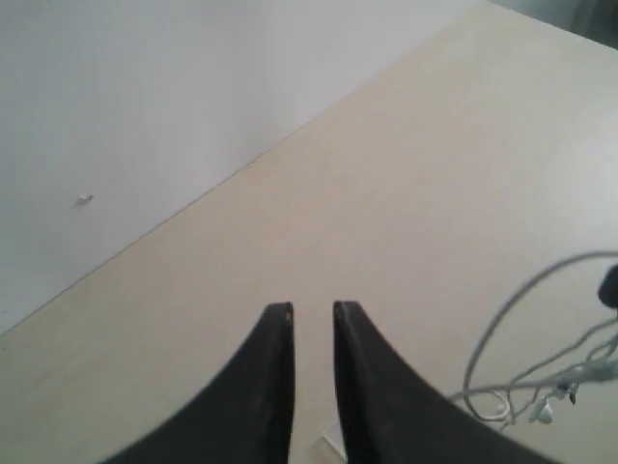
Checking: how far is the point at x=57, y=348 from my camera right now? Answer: Along the camera's viewing axis, the point at x=57, y=348 is 638 mm out.
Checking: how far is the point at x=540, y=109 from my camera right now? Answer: Along the camera's viewing axis, the point at x=540, y=109 is 807 mm out.
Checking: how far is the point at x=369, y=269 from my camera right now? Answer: Along the camera's viewing axis, the point at x=369, y=269 is 655 mm out.
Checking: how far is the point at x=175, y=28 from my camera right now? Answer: Along the camera's viewing axis, the point at x=175, y=28 is 568 mm out.
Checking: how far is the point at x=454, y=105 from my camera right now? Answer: Along the camera's viewing axis, the point at x=454, y=105 is 837 mm out.
